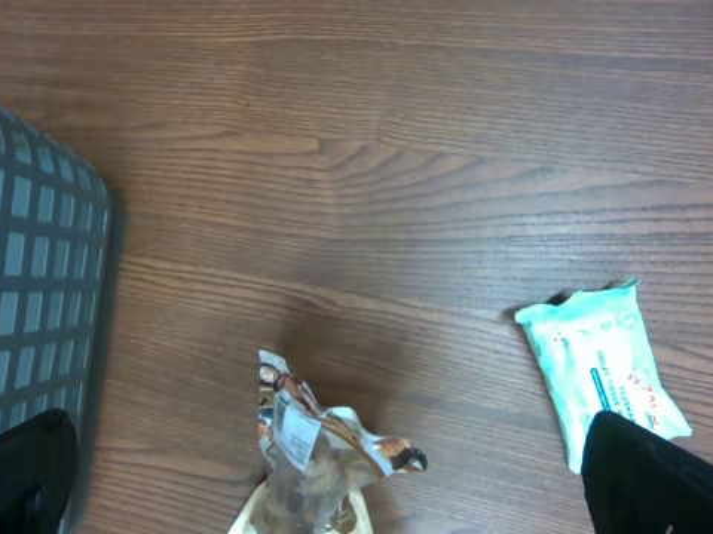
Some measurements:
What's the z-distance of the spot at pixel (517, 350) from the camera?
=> 37.6 cm or so.
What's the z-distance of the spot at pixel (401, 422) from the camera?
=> 38.2 cm or so.
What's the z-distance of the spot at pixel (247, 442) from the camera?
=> 39.5 cm or so.
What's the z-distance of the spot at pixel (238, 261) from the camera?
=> 40.7 cm or so.
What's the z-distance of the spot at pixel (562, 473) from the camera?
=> 36.6 cm or so.
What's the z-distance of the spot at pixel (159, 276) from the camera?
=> 41.4 cm or so.
